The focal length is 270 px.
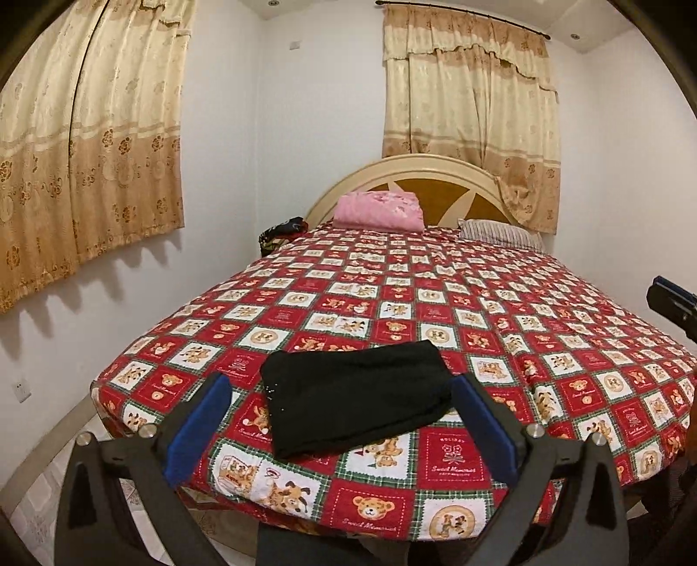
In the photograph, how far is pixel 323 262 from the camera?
0.990m

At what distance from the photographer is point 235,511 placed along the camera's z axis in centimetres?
23.9

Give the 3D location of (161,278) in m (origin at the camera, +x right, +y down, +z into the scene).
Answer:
(-1.012, -0.106, 1.264)

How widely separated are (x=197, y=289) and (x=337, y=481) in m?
1.652

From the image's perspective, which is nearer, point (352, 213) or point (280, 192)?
point (352, 213)

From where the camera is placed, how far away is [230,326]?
1.777ft

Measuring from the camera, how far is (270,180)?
2.012 meters

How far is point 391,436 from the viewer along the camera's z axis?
0.302 meters

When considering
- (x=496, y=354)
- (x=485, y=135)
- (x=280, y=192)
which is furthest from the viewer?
(x=280, y=192)

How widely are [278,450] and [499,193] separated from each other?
2.057m

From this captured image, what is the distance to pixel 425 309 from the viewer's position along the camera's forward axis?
0.620 m

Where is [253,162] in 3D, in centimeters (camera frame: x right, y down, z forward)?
(-73.1, -113.2, 196.3)

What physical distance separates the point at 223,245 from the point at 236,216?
26.7 cm

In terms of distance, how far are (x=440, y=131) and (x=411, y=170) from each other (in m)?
0.394

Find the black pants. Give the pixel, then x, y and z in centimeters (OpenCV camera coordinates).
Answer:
(353, 400), at (1.6, 13.4, 32.8)

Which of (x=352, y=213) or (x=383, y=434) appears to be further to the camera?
(x=352, y=213)

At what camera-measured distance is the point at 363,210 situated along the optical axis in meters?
1.560

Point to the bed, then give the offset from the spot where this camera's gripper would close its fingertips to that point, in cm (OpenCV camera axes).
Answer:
(566, 331), offset (58.9, 5.3, 37.7)

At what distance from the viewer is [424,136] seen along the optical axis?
64.01 inches
